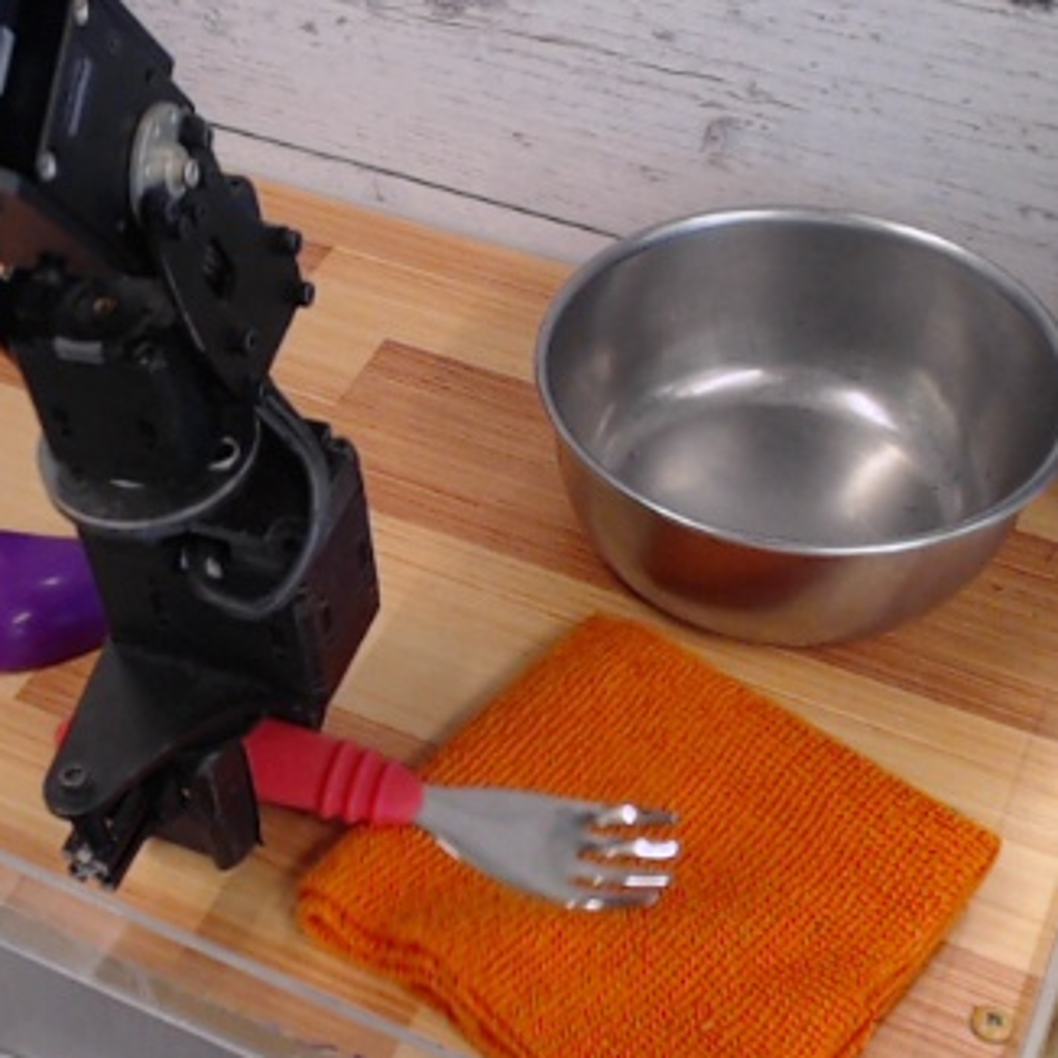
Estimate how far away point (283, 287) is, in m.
0.341
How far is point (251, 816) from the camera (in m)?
0.404
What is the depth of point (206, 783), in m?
0.377
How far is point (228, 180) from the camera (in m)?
0.310
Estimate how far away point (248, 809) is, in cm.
40.1
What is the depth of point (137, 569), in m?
0.356
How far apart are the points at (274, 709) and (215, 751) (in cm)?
5.9
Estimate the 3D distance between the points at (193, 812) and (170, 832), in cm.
3.5
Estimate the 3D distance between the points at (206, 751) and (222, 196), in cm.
11.7
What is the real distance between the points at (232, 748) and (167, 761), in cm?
1.4
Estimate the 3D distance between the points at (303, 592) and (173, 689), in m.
0.041
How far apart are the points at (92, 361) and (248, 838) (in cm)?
12.7
